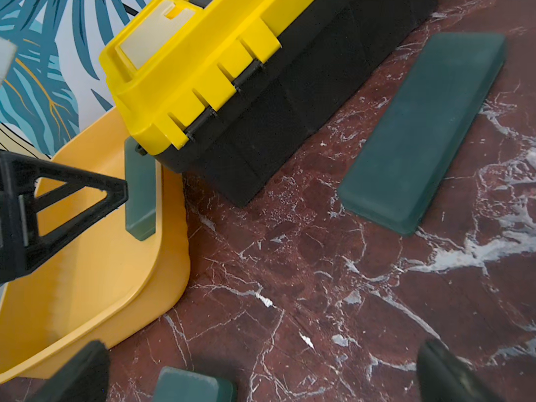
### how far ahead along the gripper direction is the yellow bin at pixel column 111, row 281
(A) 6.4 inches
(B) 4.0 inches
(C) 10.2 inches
(C)

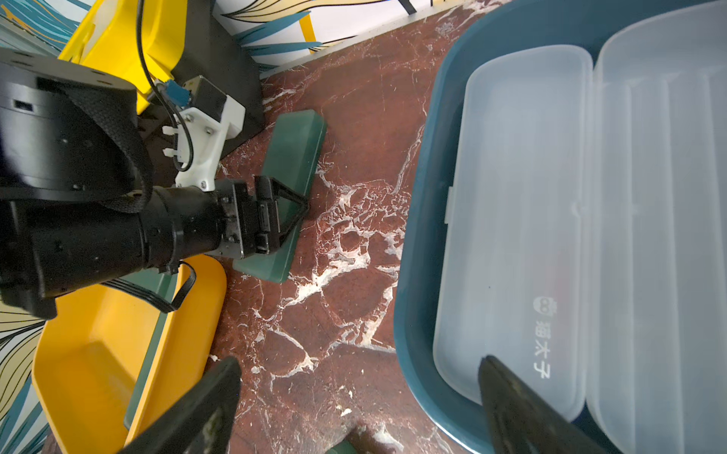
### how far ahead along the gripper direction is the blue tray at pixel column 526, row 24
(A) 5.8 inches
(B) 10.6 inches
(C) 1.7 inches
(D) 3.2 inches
(A)

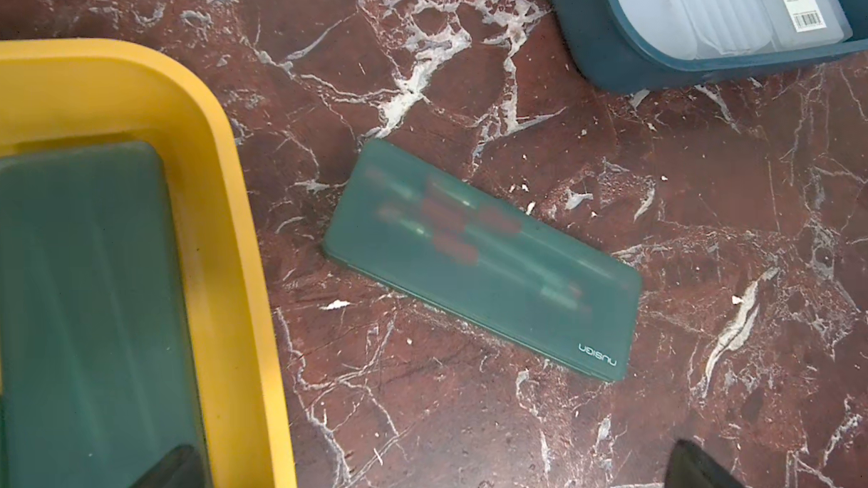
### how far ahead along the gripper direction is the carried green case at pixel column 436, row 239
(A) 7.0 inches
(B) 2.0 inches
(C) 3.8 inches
(A)

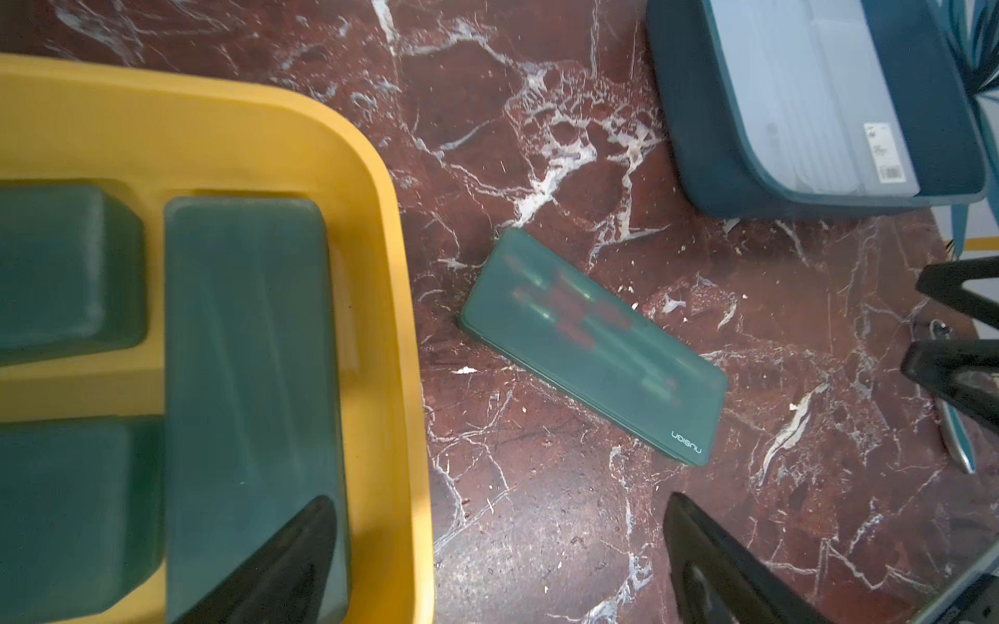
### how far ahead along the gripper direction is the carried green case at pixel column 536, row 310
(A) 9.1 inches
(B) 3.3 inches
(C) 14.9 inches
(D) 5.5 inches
(D)

